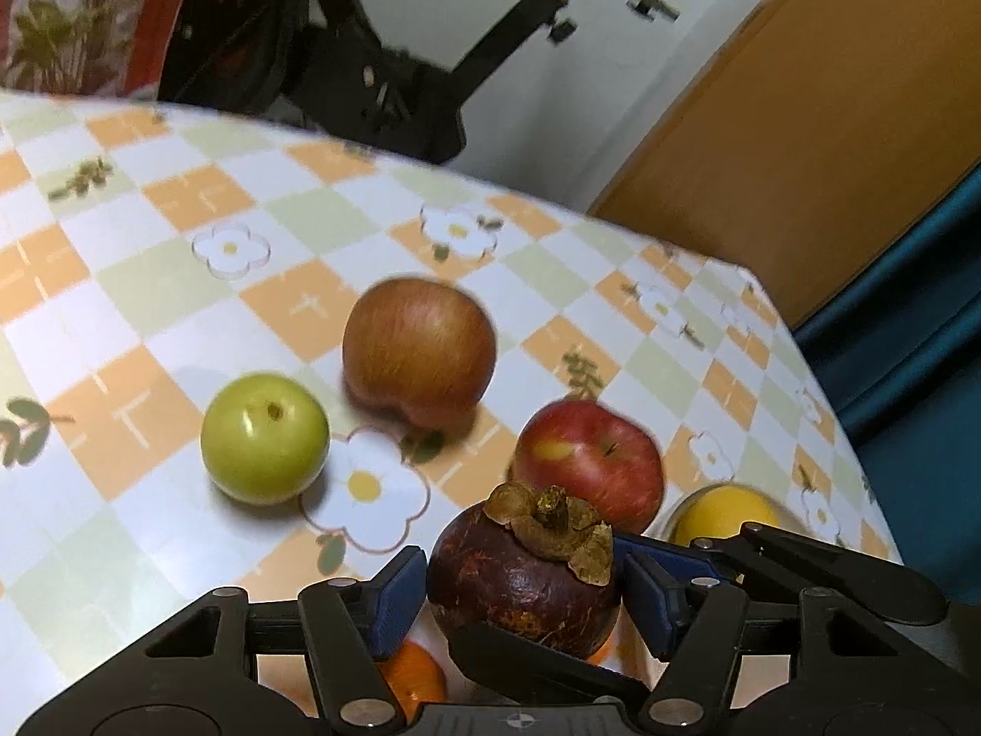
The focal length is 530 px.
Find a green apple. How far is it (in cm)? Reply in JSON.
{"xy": [265, 430], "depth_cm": 15.2}
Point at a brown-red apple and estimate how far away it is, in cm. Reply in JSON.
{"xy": [576, 445], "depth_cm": 20.0}
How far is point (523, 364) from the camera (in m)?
0.288
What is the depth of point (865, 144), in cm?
42.7
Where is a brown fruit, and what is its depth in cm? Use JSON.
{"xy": [417, 344], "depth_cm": 18.9}
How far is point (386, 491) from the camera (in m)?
0.207
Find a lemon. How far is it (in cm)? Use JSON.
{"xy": [720, 512], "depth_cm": 23.2}
